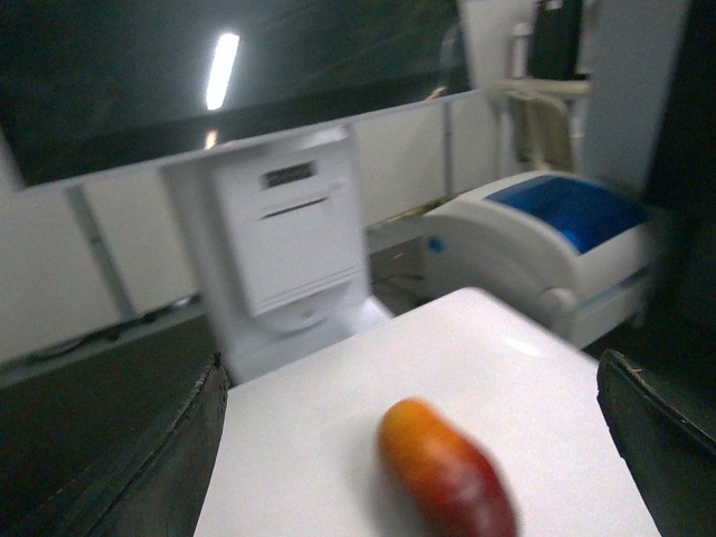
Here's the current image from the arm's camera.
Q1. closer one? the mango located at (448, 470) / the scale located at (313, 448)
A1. The mango.

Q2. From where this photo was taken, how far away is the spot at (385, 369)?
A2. ~41.0 centimetres.

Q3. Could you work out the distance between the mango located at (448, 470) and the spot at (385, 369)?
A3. ~15.9 centimetres.

